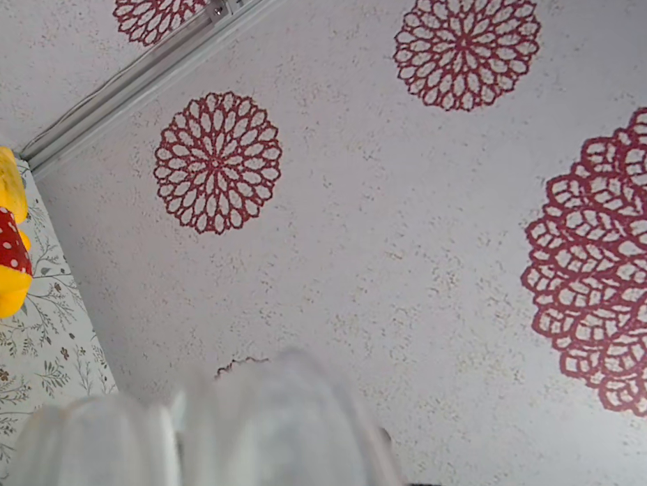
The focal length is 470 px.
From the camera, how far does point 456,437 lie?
713 mm

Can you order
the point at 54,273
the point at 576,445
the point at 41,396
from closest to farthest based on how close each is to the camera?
1. the point at 41,396
2. the point at 54,273
3. the point at 576,445

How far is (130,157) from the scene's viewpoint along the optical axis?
0.75 m

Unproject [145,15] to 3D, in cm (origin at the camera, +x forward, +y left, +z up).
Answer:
(65.3, 25.3, 30.1)

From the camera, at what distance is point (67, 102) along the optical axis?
2.290 feet

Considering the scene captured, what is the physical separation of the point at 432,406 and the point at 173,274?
16.85 inches

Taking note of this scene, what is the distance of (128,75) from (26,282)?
1.289ft

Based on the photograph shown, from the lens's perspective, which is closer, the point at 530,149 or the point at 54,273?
the point at 54,273

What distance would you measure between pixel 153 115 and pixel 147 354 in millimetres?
373

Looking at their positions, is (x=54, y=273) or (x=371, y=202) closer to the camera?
(x=54, y=273)

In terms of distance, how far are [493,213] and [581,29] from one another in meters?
0.23

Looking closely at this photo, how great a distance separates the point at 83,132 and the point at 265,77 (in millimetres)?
308

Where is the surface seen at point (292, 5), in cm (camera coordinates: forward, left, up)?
(75.3, 5.7, 32.8)

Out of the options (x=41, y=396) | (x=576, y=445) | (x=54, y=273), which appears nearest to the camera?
(x=41, y=396)

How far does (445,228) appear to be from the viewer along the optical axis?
0.73m

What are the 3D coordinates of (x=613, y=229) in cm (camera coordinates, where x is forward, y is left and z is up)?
(72.3, -34.2, 0.8)

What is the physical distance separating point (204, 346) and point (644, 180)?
60.6 cm

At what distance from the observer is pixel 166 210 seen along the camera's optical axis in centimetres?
74.3

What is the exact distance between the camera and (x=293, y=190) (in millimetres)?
740

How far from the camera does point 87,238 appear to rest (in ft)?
2.44

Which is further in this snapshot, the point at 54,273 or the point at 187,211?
the point at 187,211

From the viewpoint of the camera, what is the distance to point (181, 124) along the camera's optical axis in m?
0.75

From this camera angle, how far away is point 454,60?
74.3 centimetres
